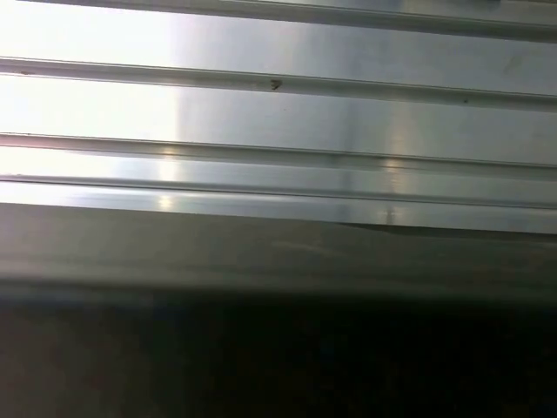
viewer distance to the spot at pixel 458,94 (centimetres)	19.9
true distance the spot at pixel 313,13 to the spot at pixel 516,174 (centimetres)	15.5
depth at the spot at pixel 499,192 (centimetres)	21.2
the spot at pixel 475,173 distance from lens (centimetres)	21.1
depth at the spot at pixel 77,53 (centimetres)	18.7
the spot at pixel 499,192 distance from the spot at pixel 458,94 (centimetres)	6.7
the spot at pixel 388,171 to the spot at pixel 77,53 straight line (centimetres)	18.9
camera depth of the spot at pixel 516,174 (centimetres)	20.9
